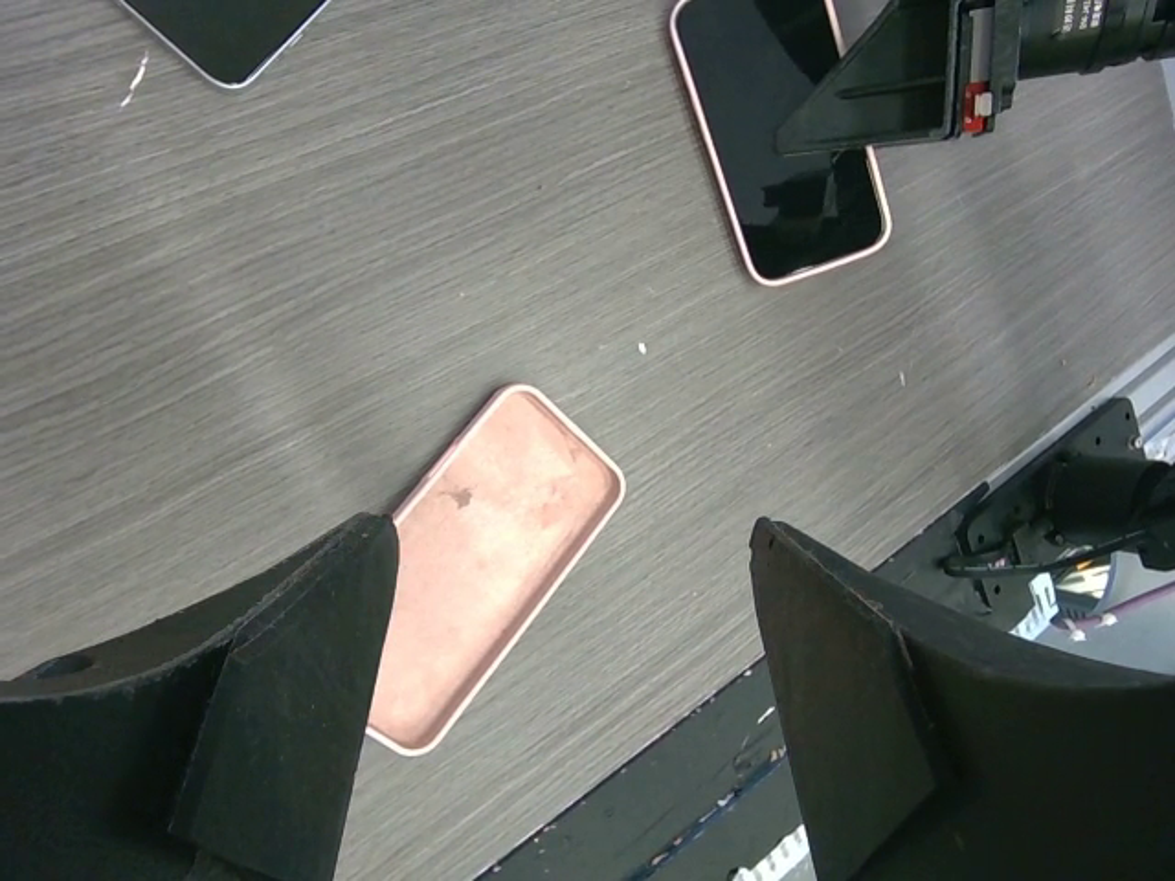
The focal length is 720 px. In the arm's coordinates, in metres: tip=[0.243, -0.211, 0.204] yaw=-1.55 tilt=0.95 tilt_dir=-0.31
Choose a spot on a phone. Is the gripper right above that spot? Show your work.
Phone: at (810, 215)
Spot straight below the gripper: (401, 484)
Gap right in the picture ≈ 0.225 m
Gap up in the picture ≈ 0.146 m
Picture right, in the arm's axes = (cos(yaw), sin(yaw)) = (cos(-1.55), sin(-1.55)) = (0.021, -1.000)
Picture up, in the arm's axes = (-sin(yaw), cos(yaw)) = (1.000, 0.021)
Move = gap right × picture right + gap up × picture up = 0.225 × (0.021, -1.000) + 0.146 × (1.000, 0.021) = (0.151, -0.222) m
Target = tip + move = (0.243, -0.211) + (0.151, -0.222) = (0.394, -0.433) m
Length of the move = √(0.151² + (-0.222)²) = 0.268 m
Lined up (within 0.02 m)? 0.268 ≥ 0.02, so no
